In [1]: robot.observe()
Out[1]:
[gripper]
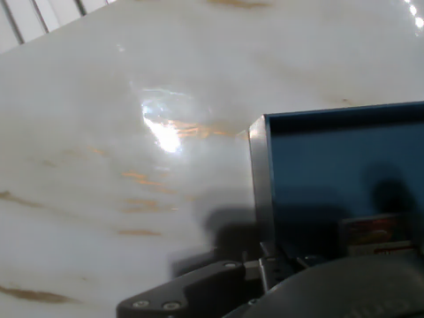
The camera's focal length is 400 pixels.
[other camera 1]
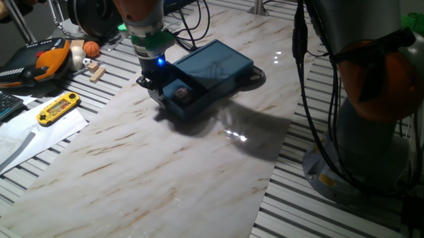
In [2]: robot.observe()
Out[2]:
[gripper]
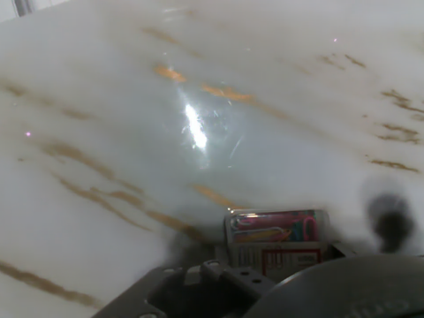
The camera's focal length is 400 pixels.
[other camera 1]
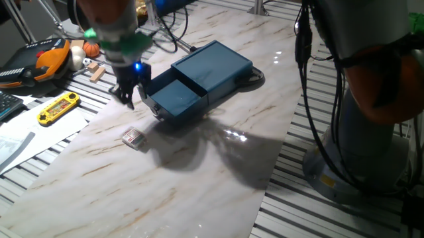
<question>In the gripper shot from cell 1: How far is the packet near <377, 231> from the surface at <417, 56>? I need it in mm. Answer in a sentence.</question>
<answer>The distance is about 132 mm.</answer>
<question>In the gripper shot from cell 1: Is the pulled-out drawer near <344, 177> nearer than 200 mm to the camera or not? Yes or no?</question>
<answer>no</answer>
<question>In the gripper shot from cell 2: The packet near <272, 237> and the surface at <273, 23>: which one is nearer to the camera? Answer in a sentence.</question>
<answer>The packet near <272, 237> is closer.</answer>
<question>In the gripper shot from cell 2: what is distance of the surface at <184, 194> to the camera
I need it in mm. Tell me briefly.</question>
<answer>Depth: 227 mm.</answer>
